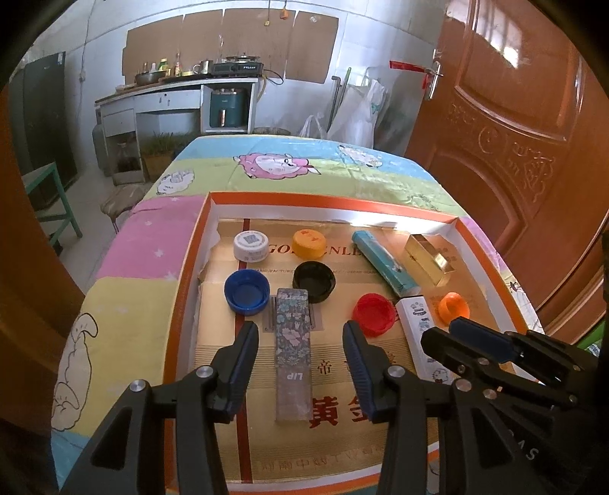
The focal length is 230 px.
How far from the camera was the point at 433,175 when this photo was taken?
29.22 inches

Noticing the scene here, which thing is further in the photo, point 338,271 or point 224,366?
point 338,271

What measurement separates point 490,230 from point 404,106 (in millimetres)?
1095

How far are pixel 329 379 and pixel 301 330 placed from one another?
3.7 centimetres

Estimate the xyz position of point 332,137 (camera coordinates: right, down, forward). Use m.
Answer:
(0.189, -0.812, 1.308)

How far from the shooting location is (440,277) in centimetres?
19.2

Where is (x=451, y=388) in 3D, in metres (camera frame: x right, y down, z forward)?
(0.055, 0.045, 0.065)

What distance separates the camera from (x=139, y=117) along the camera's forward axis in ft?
3.486

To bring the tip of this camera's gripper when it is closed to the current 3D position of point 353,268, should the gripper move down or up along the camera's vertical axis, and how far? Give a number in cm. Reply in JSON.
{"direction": "up", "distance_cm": 3.3}

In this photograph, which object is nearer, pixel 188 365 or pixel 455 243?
pixel 188 365

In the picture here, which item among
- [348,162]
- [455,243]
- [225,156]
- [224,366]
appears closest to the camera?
[224,366]

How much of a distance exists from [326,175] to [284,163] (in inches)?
2.78

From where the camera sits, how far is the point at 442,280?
0.637 ft

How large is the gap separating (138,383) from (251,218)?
0.609 feet

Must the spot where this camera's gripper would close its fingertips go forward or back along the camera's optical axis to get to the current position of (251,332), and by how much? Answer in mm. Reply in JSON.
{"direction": "back", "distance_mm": 24}

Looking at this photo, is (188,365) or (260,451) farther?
(188,365)

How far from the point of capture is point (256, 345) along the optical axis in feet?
0.361

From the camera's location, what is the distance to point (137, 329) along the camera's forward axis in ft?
0.429

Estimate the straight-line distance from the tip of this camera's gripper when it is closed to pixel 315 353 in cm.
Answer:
2.4

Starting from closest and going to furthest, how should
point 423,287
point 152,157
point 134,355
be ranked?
point 134,355
point 423,287
point 152,157

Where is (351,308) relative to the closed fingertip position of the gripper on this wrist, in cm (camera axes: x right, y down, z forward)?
(3.6, -0.4, 3.7)

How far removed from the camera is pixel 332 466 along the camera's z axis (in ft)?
0.314

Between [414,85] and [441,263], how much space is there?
1.468 m

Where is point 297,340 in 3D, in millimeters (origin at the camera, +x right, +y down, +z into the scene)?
(-3, 41, 126)

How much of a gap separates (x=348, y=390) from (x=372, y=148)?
55.69 inches

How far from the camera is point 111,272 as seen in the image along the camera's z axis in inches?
6.09

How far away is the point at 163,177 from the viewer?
278 mm
